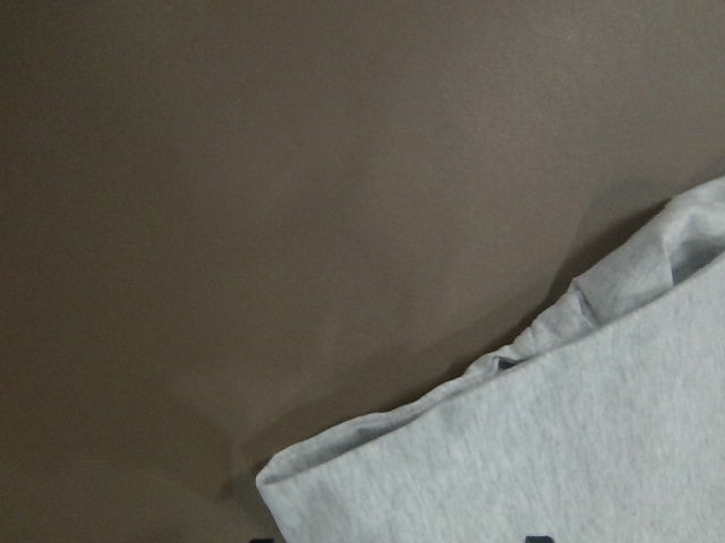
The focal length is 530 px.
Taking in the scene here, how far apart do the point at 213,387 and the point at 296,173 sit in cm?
7.5

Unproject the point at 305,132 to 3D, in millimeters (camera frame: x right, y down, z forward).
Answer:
(-19, -47, 176)

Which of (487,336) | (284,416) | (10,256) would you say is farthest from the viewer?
(487,336)

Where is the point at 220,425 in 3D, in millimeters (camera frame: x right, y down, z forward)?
(-46, 49, 171)

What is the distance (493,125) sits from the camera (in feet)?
0.651

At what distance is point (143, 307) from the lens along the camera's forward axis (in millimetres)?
162

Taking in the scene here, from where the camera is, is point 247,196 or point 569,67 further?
point 569,67

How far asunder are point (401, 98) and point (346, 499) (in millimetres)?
139

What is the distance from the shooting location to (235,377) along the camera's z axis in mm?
172

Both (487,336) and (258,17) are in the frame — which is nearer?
(258,17)

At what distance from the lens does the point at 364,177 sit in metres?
0.183

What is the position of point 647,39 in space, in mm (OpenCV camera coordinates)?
(119, -99, 219)

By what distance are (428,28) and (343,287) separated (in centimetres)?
9.8

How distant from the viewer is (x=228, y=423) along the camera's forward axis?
17.2 cm

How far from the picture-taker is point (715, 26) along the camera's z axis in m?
0.231

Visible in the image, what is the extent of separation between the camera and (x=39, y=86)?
5.97 inches

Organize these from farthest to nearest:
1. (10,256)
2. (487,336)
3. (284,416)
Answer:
(487,336) > (284,416) > (10,256)

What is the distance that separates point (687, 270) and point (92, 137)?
0.223m

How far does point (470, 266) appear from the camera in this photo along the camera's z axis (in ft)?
0.649

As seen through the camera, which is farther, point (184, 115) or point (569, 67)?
point (569, 67)

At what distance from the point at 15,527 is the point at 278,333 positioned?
94 mm

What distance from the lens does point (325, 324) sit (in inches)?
7.12
